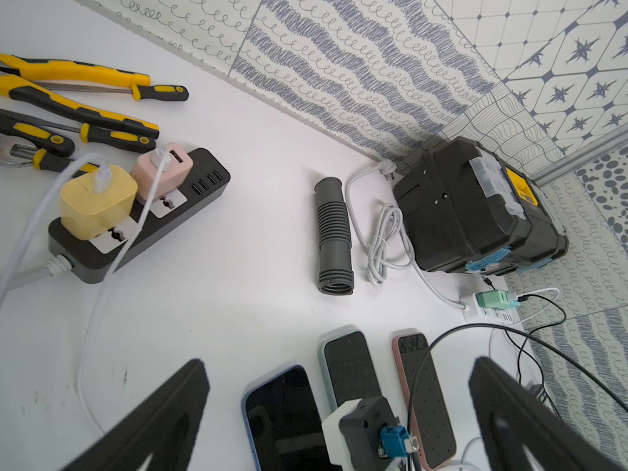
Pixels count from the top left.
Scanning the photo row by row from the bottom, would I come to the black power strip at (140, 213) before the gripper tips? no
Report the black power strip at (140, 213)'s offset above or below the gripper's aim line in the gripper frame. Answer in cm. down 2.1
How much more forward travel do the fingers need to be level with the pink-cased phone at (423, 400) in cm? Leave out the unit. 16.4
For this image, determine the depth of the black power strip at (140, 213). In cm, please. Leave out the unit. 24.4
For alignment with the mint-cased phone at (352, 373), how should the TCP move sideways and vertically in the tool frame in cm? right 1.5 and down 21.2
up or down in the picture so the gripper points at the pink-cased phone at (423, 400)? down
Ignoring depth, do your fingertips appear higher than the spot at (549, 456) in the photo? yes
